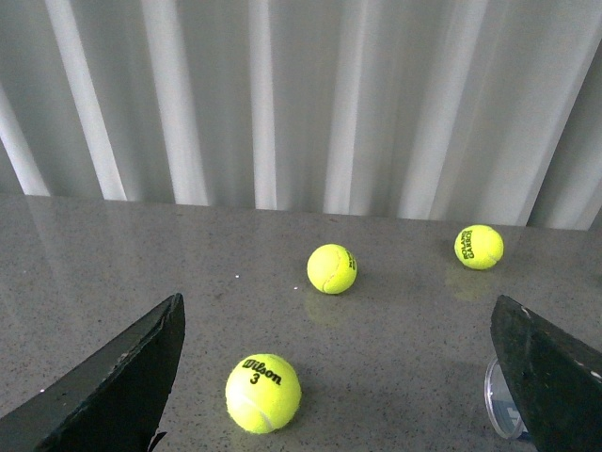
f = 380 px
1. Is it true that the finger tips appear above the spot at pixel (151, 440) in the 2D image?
yes
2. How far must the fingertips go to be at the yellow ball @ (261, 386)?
25.6 centimetres
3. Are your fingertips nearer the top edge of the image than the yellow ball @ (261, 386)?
yes
